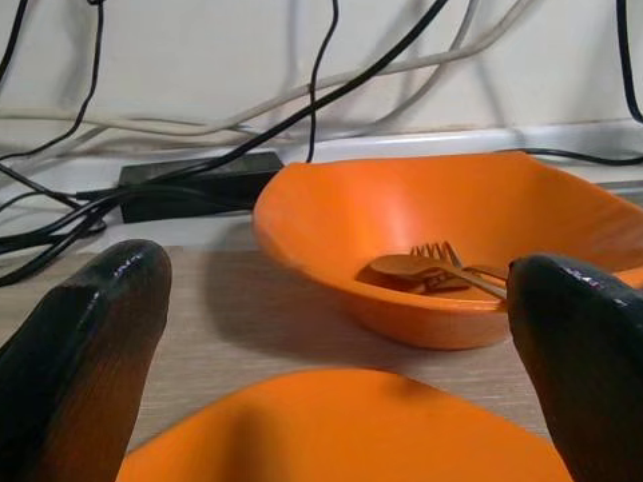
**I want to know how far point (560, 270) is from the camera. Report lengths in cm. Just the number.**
8.7

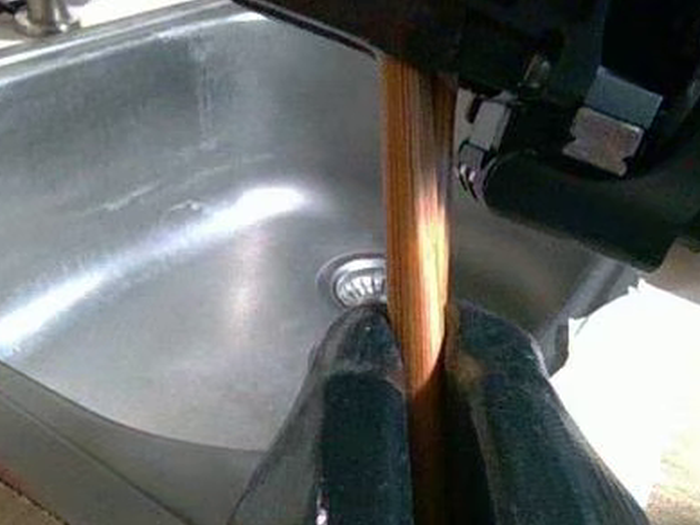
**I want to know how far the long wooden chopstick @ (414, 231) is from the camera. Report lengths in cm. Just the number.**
9.6

